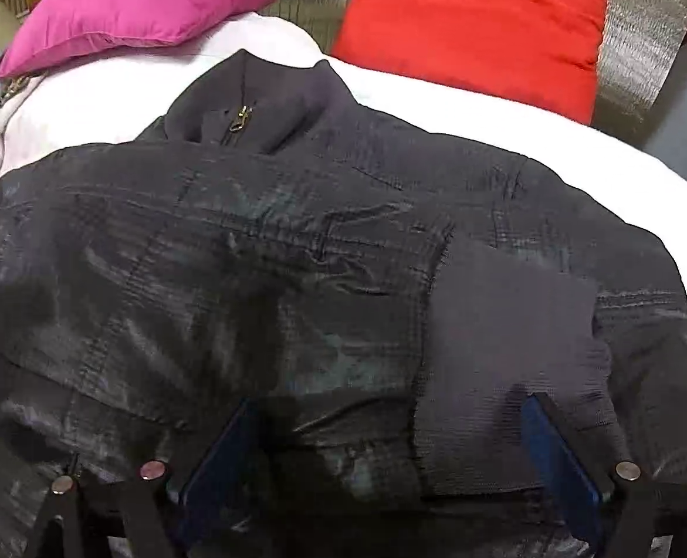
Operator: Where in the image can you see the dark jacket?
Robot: (285, 256)
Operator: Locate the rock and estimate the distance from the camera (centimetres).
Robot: This photo doesn't show any rock.
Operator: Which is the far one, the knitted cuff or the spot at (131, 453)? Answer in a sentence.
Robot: That would be the knitted cuff.
